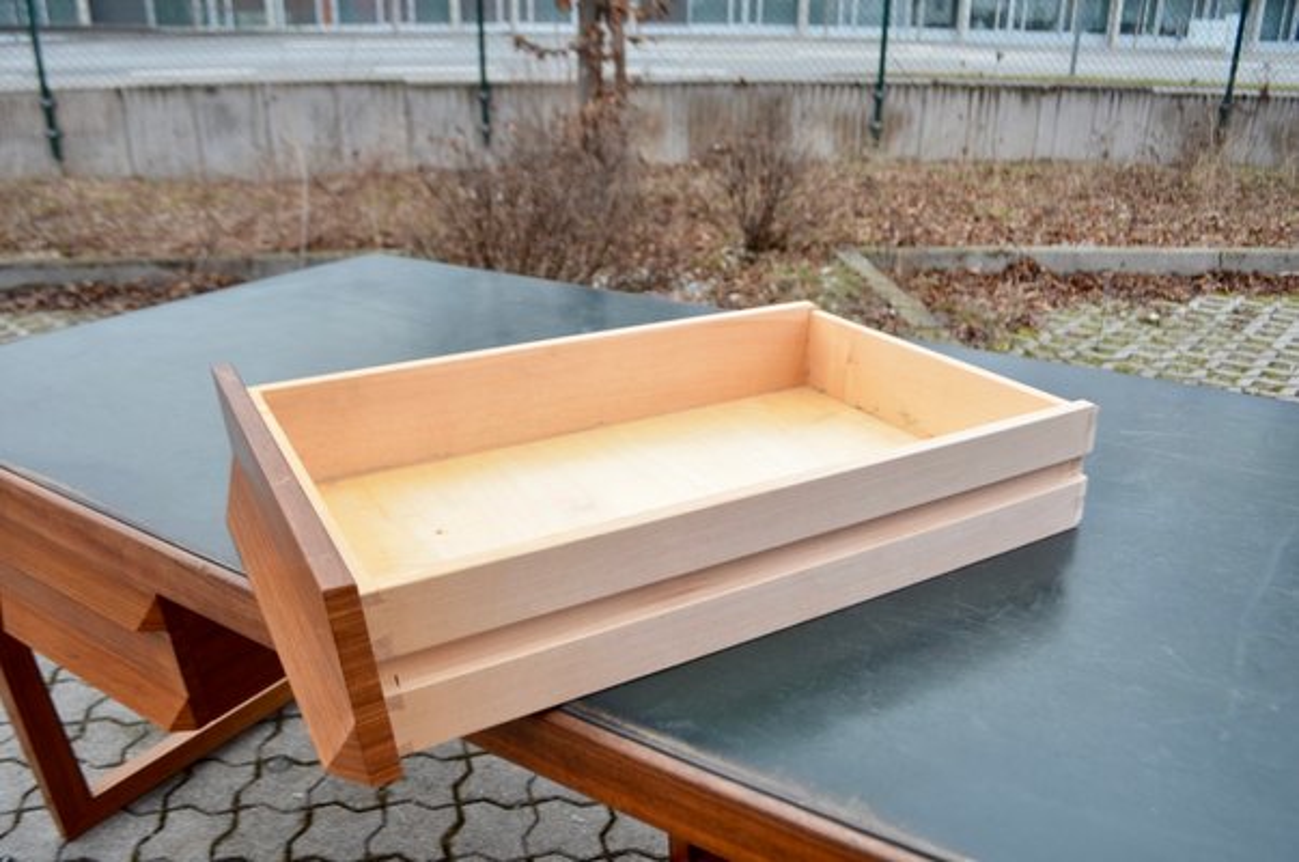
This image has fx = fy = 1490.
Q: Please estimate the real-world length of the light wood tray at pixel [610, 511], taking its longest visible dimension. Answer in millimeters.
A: I make the light wood tray at pixel [610, 511] about 595 mm.
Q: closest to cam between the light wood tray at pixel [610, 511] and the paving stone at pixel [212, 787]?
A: It looks like the light wood tray is nearer.
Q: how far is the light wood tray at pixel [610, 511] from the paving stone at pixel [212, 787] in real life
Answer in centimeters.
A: My estimate is 93.7 cm.
